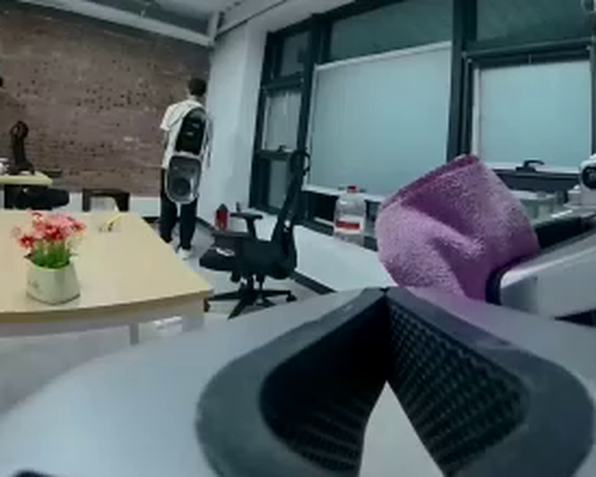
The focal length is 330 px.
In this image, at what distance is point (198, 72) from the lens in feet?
14.262

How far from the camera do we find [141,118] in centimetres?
415.2

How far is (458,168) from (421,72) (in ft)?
8.039

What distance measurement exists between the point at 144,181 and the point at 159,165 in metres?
0.286

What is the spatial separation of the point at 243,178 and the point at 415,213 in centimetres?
404.1

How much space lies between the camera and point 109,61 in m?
3.696

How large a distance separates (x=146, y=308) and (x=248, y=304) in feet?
4.838

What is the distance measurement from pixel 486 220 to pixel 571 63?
2107 millimetres

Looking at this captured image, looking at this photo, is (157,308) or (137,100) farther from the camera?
(137,100)

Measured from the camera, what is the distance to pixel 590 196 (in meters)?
0.156

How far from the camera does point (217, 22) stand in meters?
3.908

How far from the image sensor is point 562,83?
1.357 m

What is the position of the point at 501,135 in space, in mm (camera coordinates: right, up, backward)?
(1296, 605, -1750)

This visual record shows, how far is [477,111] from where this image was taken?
1834 millimetres

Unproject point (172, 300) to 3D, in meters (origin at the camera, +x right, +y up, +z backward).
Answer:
(-0.327, -0.168, -0.900)

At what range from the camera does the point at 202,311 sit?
960 millimetres

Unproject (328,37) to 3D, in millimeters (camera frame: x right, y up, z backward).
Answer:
(240, 2059, -2969)

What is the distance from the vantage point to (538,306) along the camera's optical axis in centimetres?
11.8

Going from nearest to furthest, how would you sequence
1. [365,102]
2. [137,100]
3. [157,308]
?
[157,308]
[365,102]
[137,100]

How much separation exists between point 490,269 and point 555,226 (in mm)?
77

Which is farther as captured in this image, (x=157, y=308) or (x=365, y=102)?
(x=365, y=102)

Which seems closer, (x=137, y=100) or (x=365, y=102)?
(x=365, y=102)

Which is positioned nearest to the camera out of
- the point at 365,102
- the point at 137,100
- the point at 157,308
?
the point at 157,308
